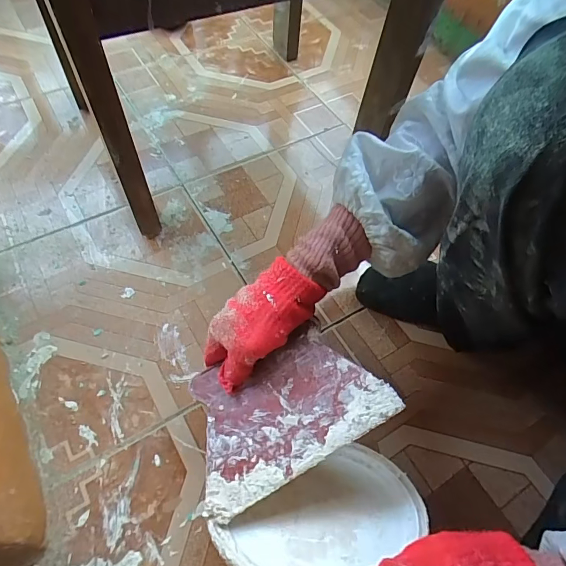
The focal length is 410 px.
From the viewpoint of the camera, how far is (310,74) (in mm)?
768

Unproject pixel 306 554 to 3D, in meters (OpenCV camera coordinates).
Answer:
(0.018, 0.201, 0.303)

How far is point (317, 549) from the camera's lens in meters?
0.307

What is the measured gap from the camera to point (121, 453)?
418mm

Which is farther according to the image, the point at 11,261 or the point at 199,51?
the point at 199,51

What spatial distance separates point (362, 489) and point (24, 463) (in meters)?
0.322

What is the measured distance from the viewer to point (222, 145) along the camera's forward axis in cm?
65.9

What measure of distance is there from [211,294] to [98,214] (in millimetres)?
207

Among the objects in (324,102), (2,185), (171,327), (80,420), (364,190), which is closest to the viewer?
(364,190)

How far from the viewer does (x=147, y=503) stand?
39.7 centimetres

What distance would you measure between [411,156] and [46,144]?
564mm

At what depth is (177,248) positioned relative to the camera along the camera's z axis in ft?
1.800

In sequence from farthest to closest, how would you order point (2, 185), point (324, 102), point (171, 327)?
point (324, 102)
point (2, 185)
point (171, 327)

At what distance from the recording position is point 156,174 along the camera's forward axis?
2.018 feet

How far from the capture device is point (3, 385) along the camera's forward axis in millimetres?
424

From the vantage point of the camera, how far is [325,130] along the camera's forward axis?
0.693 meters

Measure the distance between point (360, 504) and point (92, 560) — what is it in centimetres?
24.8

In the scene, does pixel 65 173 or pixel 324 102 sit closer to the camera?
pixel 65 173

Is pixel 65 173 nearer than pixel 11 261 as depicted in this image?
No

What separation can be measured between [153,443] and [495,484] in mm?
360

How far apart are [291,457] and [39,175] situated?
1.784 feet

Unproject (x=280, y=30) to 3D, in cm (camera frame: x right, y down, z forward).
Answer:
(-0.5, -46.2, 74.6)

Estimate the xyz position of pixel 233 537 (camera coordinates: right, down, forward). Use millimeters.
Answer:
(-37, 192, 308)
